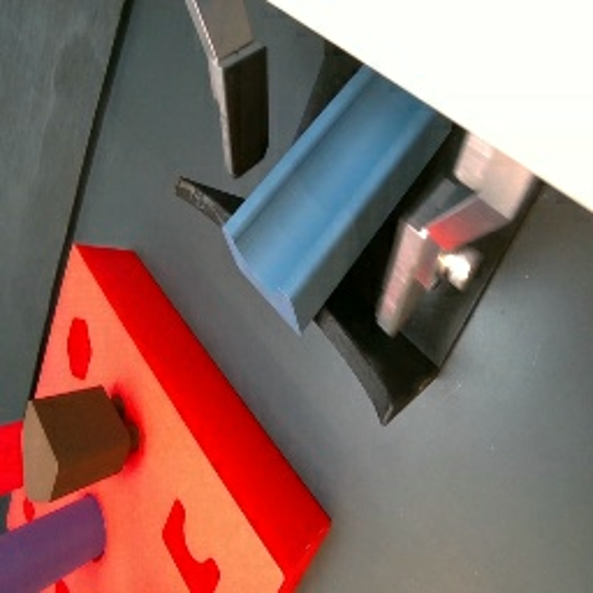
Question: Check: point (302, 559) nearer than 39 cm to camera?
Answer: Yes.

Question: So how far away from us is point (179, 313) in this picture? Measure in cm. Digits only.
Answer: 27.6

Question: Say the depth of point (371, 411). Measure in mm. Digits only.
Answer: 194

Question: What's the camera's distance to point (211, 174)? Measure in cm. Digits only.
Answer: 25.8

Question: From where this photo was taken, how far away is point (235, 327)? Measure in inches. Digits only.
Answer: 9.7

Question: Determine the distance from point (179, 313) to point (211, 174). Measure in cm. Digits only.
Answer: 8.2

